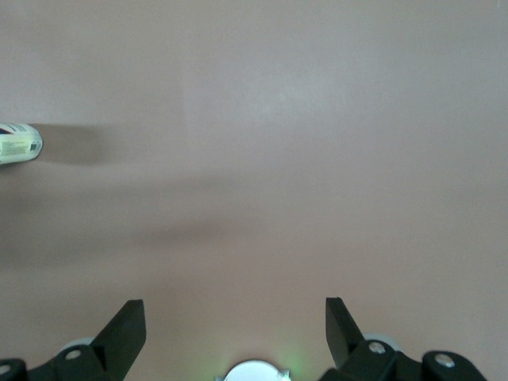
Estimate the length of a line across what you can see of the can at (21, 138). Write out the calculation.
Physical span ~ 7.1 cm
Endpoints: (21, 124), (21, 162)
Span in pixels = 162 - 124 = 38 px
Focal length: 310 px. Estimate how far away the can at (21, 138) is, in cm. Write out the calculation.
Distance = focal length * physical span / span in pixels = 310 * 7.1 / 38 = 57.9 cm
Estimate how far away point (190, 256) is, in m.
0.69
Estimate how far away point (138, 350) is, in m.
0.14
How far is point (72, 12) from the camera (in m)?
0.57
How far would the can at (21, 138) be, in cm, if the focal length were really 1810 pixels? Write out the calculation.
Distance = focal length * physical span / span in pixels = 1810 * 7.1 / 38 = 338.2 cm
